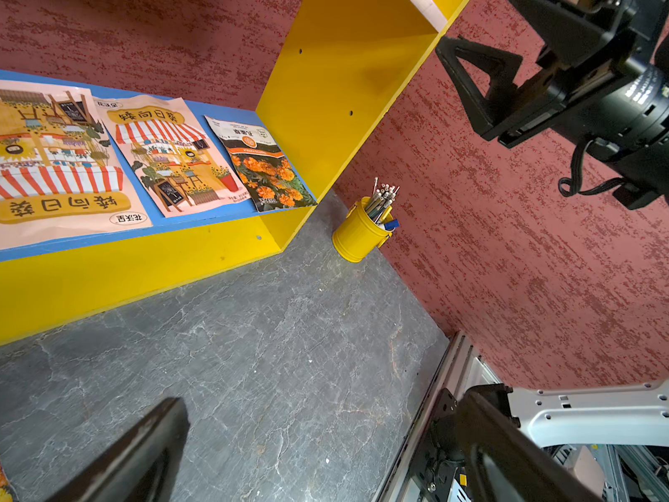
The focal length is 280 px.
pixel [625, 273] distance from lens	56.9cm
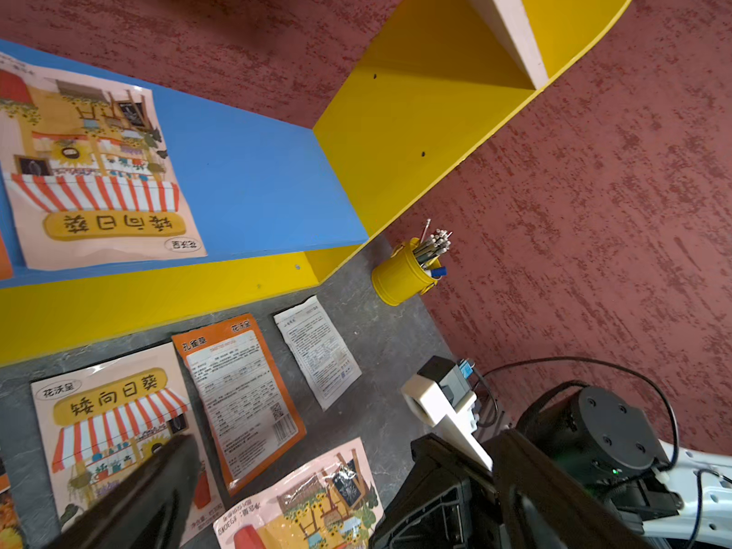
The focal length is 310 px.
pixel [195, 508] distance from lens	28.6cm
